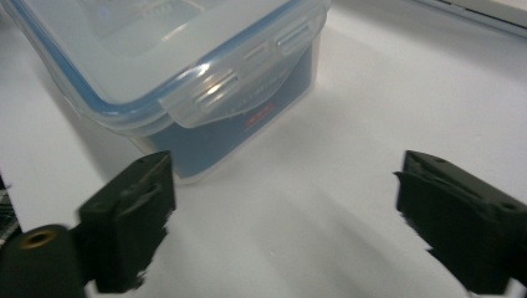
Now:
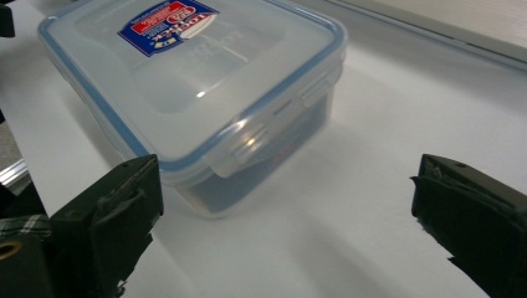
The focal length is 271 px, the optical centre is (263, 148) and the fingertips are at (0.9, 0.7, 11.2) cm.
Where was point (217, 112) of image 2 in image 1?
[179, 55]
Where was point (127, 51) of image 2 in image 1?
out of view
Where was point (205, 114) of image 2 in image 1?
[166, 57]
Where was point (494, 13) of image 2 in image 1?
out of view
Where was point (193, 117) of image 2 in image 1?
[151, 60]
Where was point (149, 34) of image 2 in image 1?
out of view
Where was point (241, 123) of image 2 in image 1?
[206, 66]
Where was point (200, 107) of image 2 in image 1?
[161, 49]
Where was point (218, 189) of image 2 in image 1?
[183, 146]
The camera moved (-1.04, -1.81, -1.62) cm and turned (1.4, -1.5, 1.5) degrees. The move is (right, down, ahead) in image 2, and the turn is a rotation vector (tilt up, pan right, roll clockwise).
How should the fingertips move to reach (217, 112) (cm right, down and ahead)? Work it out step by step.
In image 1: (179, 55)
Lens distortion: small
With the camera's turn undone = (179, 55) rotated by (-1.4, 1.5, -1.5) degrees = (185, 65)
Disparity in y = 65 - 112 = -47 px
Pixels from centre = 65 - 148 = -83 px
Depth = (focal length × move down - pixels from centre × move ahead) / disparity = (271 × (-1.81) - (-83) × (-1.62)) / (-47) = (-490.51 - 134.46) / (-47) = -624.97 / (-47) = 13.3 cm
Right of the camera = (x - centre x) × depth / focal length = (217 - 263) × 13.3 / 271 = -2.3 cm
Down from the camera = (y - centre y) × depth / focal length = (112 - 148) × 13.3 / 271 = -1.8 cm
From the fingertips = (right, down, depth) - fingertips = (-2.3, -1.8, 13.3) - (0.9, 0.7, 11.2) = (-3.2, -2.5, 2.1) cm
Is that point where the fingertips would close? no
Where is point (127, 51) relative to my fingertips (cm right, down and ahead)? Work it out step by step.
In image 1: out of view, so can't triangulate
Depth by eye ≈ 16.1 cm
Right of the camera = (x - centre x) × depth / focal length = (127 - 263) × 16.1 / 271 = -8.1 cm
Down from the camera = (y - centre y) × depth / focal length = (51 - 148) × 16.1 / 271 = -5.8 cm
From the fingertips = (right, down, depth) - fingertips = (-8.1, -5.8, 16.1) - (0.9, 0.7, 11.2) = (-9.0, -6.5, 4.9) cm
Is that point where the fingertips would close? no
